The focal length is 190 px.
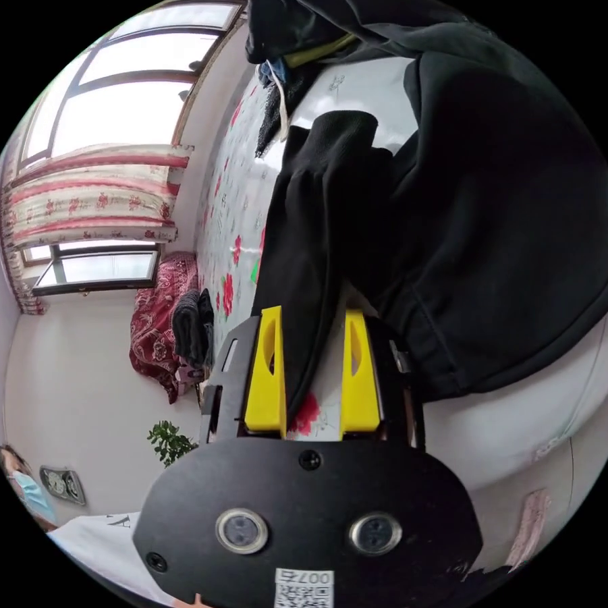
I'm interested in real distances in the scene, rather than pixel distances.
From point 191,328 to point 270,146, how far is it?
899 mm

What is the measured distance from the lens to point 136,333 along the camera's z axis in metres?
1.224

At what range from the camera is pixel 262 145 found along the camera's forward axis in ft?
1.307

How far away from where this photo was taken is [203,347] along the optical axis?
0.949m

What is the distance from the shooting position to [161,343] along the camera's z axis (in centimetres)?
122.7

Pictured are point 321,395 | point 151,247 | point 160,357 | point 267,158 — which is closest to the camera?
point 321,395

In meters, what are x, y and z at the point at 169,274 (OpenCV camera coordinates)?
(-1.371, -0.310, 1.631)

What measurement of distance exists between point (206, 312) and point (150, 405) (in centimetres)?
122.7

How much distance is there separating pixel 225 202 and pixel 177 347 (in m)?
0.810

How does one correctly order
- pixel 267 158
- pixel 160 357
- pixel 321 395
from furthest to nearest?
pixel 160 357 > pixel 267 158 > pixel 321 395

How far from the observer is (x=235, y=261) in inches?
22.25

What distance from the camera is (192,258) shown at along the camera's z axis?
1831mm

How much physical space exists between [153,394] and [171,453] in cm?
74.1

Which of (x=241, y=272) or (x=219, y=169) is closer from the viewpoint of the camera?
(x=241, y=272)

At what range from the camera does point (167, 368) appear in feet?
4.185

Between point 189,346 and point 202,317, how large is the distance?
7.98 inches

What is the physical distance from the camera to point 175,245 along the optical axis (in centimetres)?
174.4

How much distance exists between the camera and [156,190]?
1262mm

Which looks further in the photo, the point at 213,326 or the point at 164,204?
the point at 164,204

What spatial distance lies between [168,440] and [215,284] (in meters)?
0.980

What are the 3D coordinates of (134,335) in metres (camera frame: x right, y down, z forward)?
(-1.446, 0.244, 1.212)

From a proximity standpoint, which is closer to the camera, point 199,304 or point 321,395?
point 321,395

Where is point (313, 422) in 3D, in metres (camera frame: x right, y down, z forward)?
(0.014, 0.171, 0.241)
